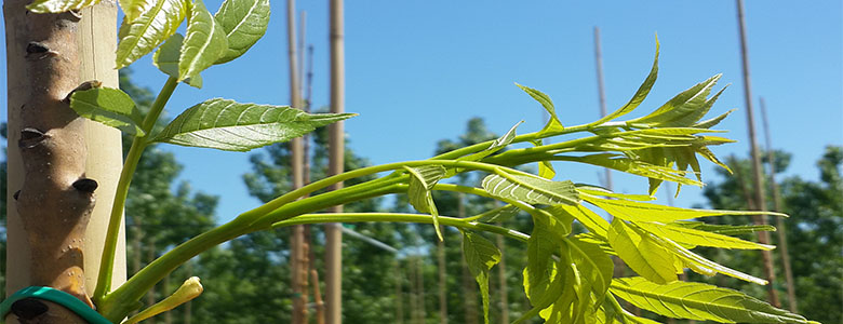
| the green leaflet at column 241, row 124 length | 0.079 m. |
| the leaf petiole at column 123, row 191 actual length | 0.094 m. |
| depth reading for the green leaflet at column 241, row 124 | 0.408 m. |
| the leaf stem at column 400, row 219–the green leaflet at column 241, row 124 distance | 0.076 m. |
